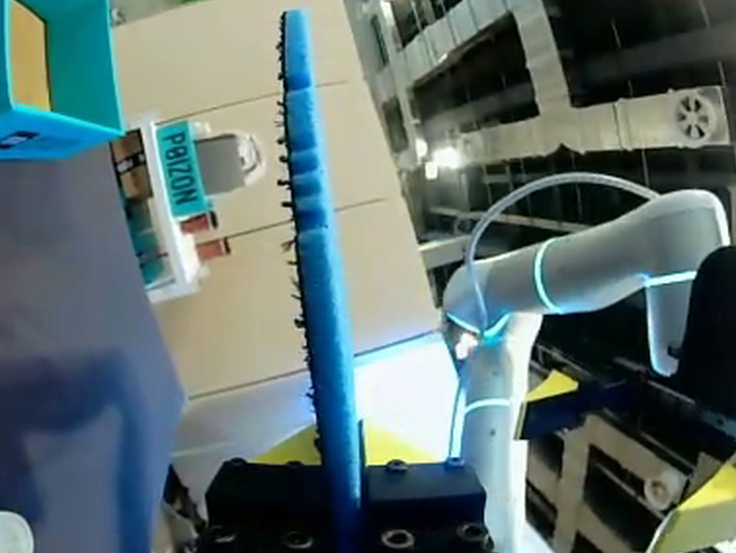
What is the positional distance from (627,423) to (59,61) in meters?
5.60

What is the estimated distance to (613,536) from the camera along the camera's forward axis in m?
4.24

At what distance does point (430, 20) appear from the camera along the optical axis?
576.7cm

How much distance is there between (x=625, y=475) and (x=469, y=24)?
21.233 feet

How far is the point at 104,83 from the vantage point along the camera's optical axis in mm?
542

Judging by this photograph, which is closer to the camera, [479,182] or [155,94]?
[155,94]

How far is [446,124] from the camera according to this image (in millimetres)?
6341

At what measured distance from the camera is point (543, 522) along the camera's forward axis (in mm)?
5729

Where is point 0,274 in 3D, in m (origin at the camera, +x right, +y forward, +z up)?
(-0.446, 0.356, -0.003)

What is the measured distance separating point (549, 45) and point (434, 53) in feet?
8.21

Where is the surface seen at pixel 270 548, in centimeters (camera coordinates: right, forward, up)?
(-2.0, 7.1, -5.7)

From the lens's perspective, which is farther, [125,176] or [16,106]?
[125,176]

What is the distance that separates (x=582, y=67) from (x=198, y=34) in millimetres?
3887

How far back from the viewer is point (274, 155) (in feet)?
7.41

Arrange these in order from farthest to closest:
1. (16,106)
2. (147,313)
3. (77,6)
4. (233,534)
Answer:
(147,313) → (77,6) → (16,106) → (233,534)

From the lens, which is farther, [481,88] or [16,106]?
[481,88]

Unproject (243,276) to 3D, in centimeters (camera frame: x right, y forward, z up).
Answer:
(-68.4, 219.5, -0.3)

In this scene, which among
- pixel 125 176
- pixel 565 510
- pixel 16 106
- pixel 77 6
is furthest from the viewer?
pixel 565 510

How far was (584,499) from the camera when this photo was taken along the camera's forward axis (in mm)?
4790

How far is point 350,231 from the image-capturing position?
2.32m

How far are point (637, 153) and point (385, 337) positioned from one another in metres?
3.37

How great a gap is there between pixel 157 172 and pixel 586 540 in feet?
23.28

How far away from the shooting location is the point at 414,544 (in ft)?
0.24
